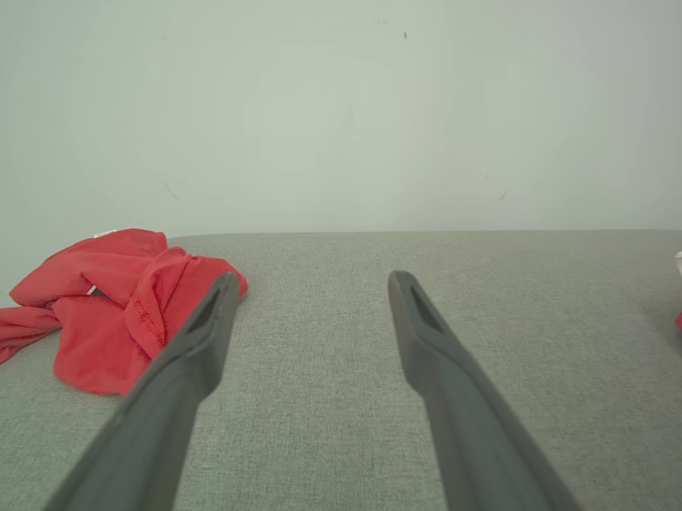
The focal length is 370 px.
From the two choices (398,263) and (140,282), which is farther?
(398,263)

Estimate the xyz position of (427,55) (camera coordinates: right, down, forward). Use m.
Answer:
(0.128, -0.298, 0.570)

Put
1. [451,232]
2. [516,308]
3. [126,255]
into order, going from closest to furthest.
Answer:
[516,308] < [126,255] < [451,232]

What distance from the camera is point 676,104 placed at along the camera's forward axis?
60.6 centimetres

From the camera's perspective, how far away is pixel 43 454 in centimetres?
20.7

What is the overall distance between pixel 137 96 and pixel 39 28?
18.0cm

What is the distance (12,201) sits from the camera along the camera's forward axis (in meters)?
0.646

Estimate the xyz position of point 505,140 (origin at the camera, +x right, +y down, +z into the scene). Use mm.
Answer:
(263, -186, 623)

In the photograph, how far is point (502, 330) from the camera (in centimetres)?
30.1

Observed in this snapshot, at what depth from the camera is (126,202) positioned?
65.0 centimetres

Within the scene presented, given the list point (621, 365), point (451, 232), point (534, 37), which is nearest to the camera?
point (621, 365)

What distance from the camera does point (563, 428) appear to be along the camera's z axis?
229 millimetres

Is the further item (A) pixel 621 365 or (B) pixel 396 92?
(B) pixel 396 92

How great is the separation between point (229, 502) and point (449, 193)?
58.2 centimetres

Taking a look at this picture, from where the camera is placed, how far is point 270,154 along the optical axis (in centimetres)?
62.2

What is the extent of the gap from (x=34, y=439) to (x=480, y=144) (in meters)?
0.665

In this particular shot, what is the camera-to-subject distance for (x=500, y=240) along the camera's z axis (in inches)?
18.28

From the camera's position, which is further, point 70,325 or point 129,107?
point 129,107

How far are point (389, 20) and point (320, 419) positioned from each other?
0.555m

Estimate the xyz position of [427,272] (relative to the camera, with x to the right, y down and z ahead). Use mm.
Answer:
(86, 18, 382)

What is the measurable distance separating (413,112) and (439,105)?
40 mm

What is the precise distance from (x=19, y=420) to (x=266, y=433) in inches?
7.17

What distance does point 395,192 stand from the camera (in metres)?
0.653
